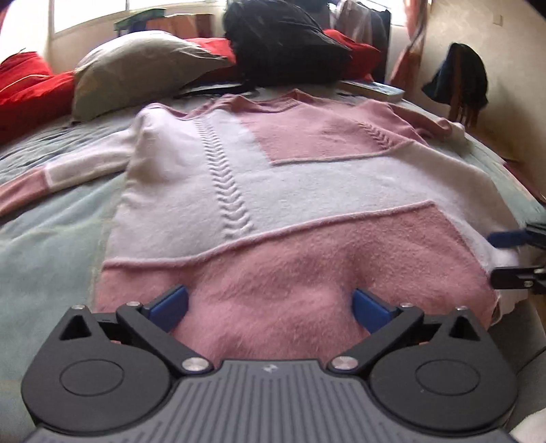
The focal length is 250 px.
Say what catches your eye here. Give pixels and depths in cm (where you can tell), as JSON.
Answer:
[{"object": "pillow", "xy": [143, 68], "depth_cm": 49.6}, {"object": "bed", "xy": [51, 245]}, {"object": "sweater", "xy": [290, 190], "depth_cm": 21.9}]

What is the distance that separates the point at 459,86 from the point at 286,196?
138.0cm

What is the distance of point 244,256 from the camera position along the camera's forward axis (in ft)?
0.522

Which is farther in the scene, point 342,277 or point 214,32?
point 214,32

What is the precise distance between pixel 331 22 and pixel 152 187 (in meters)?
2.191

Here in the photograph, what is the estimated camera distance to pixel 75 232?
0.170 metres

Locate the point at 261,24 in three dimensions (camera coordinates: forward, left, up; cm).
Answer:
(52.5, 2.3, 56.3)

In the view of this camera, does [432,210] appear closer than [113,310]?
No

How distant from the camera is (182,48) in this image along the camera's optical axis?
0.539 metres

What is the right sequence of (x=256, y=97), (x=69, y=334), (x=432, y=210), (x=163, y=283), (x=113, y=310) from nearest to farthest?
(x=69, y=334), (x=113, y=310), (x=163, y=283), (x=432, y=210), (x=256, y=97)

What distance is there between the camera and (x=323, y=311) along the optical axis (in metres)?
0.137

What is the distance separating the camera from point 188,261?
154 millimetres

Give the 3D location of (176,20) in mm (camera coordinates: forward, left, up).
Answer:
(1212, 649, 1442)

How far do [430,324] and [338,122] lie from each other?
343mm

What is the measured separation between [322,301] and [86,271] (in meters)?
0.161

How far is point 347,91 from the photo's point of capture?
2.333ft

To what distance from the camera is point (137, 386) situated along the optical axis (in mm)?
46

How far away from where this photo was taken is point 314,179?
9.42 inches
